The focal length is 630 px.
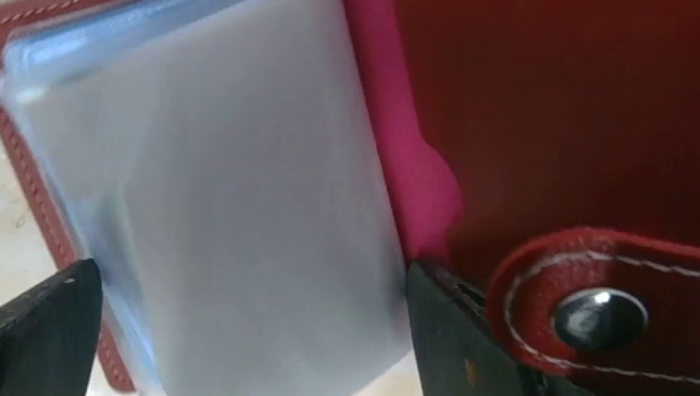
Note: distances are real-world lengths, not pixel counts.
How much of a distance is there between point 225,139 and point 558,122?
0.059 metres

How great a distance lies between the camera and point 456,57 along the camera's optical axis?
3.91 inches

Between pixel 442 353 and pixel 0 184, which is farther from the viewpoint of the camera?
pixel 0 184

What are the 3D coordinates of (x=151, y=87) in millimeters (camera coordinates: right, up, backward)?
(-36, 20, -110)

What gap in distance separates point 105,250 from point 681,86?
0.102 metres

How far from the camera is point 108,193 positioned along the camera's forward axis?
0.114m

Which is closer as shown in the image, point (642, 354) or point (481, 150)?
point (642, 354)

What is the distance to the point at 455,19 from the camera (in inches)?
3.79

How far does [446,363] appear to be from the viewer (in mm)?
120

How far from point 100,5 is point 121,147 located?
0.033 m

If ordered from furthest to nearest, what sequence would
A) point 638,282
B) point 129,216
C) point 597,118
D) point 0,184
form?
point 0,184, point 129,216, point 597,118, point 638,282

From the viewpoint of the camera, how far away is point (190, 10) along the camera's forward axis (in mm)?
110

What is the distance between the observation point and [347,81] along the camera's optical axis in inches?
4.81

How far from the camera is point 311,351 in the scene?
141 millimetres

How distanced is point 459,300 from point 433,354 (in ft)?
0.055

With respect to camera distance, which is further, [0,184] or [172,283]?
[0,184]

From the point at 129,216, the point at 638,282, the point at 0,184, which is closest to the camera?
the point at 638,282

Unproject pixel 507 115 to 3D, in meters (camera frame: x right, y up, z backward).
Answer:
(0.023, 0.012, -0.096)

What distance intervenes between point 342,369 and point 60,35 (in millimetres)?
94

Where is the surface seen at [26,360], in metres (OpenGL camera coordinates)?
(-0.051, -0.026, -0.094)

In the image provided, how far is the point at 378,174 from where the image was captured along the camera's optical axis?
131mm

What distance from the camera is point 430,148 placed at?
0.115 m

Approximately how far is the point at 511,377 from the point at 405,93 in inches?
2.01
